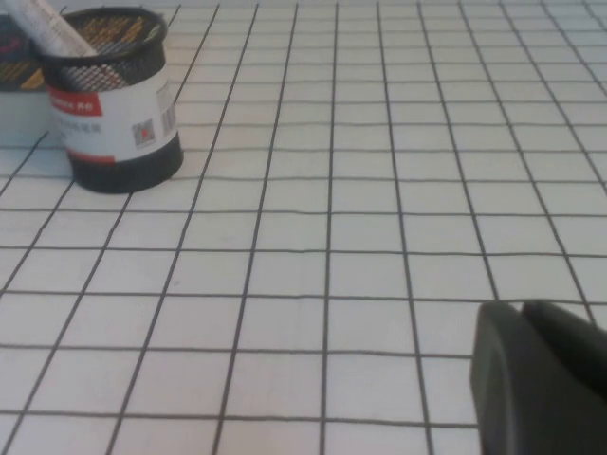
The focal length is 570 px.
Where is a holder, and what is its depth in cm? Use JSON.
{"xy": [112, 95], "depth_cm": 37.3}
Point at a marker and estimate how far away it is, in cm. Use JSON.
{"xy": [52, 27], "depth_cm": 38.0}
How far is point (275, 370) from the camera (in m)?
0.294
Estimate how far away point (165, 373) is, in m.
0.294
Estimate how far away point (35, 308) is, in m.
0.333
